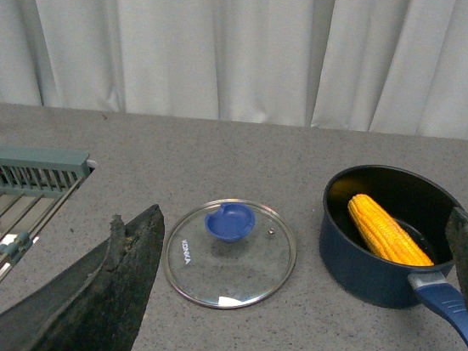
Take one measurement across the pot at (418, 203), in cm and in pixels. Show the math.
True size ~ 16.0 cm
Edge pixels: (387, 307), (444, 190)
Size in the image = sqrt((444 - 387)**2 + (307 - 190)**2) = 130 px
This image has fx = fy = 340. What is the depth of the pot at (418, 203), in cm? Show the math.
Depth = focal length * true size / size in the image = 340 * 16.0 / 130 = 41.8 cm
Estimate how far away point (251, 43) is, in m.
0.643
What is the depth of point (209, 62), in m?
0.662
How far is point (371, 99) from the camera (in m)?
0.694
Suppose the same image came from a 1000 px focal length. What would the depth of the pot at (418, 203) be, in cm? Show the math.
Depth = focal length * true size / size in the image = 1000 * 16.0 / 130 = 123.1 cm
